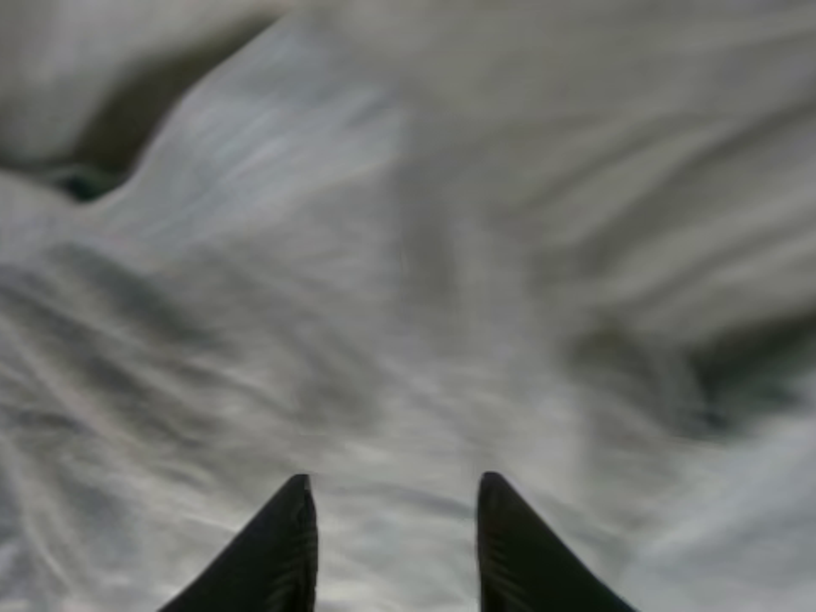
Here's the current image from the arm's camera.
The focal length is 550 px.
How far does the TCP still need to travel forward to reach the level of the cloth near <522, 240>? Reply in plain English.
I'd say 3.9 cm.
From the wrist camera's point of view, how high or low is the cloth near <522, 240> relative to the gripper's aim? Reply in plain English.
3.4 cm up in the wrist view.
The gripper must shift which way to line up with the cloth near <522, 240>, left or right? Reply in plain English.
Pretty sure it's right.
